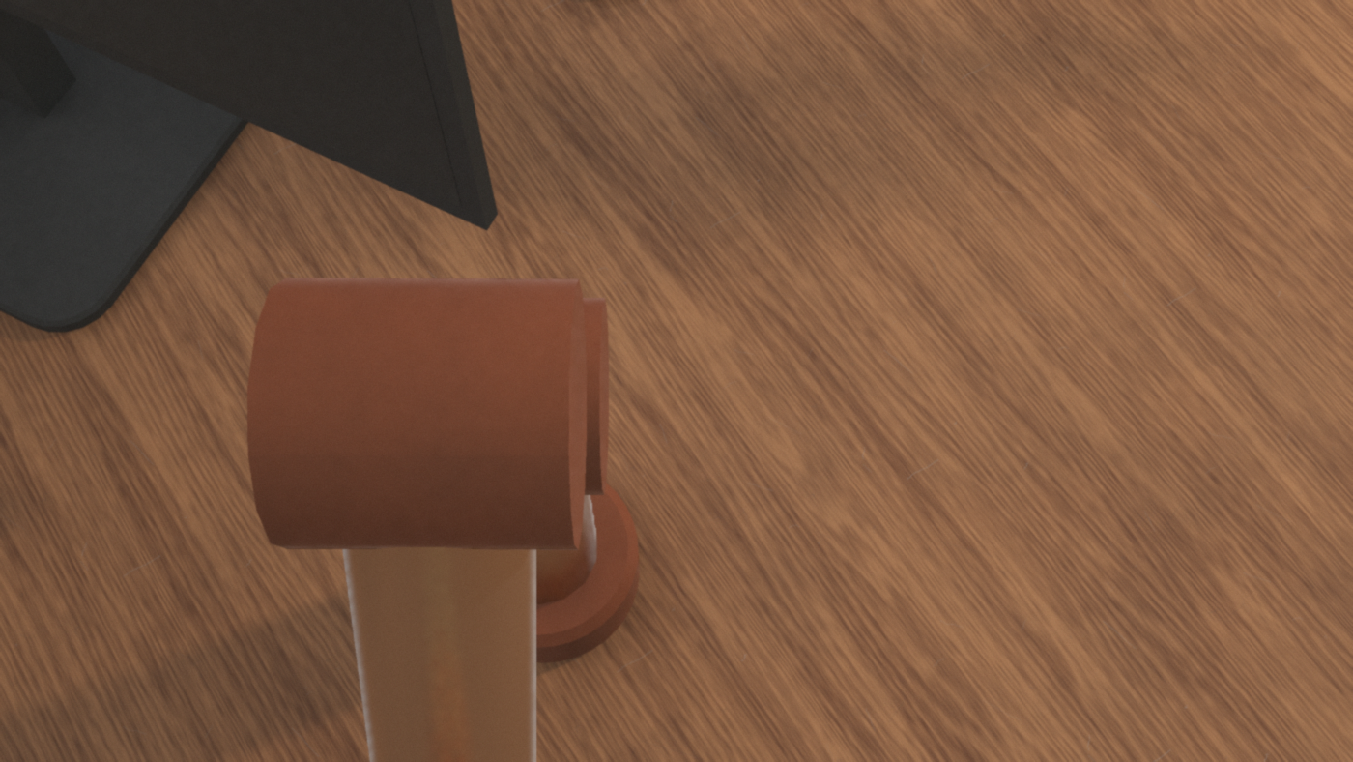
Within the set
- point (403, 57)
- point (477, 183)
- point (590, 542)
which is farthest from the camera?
point (590, 542)

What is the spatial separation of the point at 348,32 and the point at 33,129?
12.33 inches

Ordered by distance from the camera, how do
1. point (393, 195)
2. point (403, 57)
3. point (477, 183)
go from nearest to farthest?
point (403, 57)
point (477, 183)
point (393, 195)

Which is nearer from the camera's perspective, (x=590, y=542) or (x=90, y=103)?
(x=590, y=542)

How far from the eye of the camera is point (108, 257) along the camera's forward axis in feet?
2.17

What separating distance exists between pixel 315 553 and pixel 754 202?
25.7cm

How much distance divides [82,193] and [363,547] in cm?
43.3

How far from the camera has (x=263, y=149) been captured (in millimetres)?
697

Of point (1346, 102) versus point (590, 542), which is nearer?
point (590, 542)

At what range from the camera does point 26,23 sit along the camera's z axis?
0.65 meters

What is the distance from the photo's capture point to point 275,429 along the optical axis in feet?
0.95

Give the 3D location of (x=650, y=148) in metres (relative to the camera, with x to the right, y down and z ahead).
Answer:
(-0.012, -0.112, 0.698)

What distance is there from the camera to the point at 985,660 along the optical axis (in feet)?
1.96

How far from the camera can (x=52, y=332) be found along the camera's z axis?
0.66m

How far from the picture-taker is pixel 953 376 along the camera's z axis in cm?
65.0

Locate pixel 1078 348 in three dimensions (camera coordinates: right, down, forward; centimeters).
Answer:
(18.2, -1.5, 65.6)

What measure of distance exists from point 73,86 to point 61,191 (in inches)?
2.32

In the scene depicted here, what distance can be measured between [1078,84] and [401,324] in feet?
1.66

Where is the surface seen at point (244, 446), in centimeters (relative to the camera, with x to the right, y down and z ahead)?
(-19.0, 2.9, 63.6)

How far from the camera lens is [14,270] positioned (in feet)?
2.16

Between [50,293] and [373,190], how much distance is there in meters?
0.15

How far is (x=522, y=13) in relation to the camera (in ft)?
2.40
